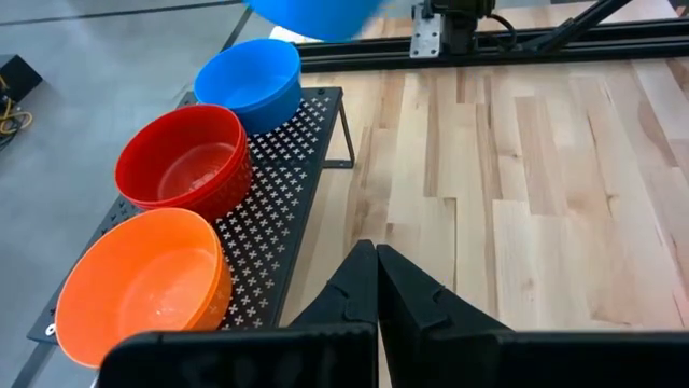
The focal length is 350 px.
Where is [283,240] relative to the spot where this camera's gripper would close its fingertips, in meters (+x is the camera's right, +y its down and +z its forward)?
(-0.066, 0.019, 0.197)

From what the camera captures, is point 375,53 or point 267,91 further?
point 375,53

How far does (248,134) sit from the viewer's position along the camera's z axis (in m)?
0.385

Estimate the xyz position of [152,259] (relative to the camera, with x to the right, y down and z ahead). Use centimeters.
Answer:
(-16.8, 5.3, 29.8)

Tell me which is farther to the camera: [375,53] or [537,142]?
[375,53]

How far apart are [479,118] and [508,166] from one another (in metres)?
0.101

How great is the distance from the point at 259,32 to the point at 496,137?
2488 mm

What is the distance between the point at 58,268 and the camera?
5.268 ft

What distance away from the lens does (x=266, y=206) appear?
33.1 centimetres

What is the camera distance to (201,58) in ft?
8.203

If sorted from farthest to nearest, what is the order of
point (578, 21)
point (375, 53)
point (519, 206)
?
point (375, 53) → point (578, 21) → point (519, 206)

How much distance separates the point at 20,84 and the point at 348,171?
321.6cm

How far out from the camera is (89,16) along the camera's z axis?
3269mm

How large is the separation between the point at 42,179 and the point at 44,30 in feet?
7.018

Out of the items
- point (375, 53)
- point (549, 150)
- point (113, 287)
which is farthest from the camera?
point (375, 53)

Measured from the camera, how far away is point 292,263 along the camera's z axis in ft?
0.974

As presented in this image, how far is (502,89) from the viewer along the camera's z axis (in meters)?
0.559

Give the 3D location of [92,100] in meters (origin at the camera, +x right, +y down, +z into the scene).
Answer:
(-1.786, -0.675, 2.413)

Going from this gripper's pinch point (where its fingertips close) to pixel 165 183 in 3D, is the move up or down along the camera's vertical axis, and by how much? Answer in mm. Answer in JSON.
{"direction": "up", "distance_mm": 33}

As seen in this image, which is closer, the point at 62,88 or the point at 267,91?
the point at 267,91

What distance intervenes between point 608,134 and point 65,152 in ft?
8.785

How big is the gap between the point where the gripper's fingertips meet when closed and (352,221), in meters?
0.357

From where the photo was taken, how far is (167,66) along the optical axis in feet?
8.280

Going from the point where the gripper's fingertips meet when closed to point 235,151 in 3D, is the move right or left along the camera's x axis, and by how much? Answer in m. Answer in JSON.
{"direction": "left", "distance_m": 0.108}

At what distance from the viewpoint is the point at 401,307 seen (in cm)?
7.4

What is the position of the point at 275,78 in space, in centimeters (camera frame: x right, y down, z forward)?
(-8.7, -14.3, 41.7)

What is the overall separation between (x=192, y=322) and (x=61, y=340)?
88mm
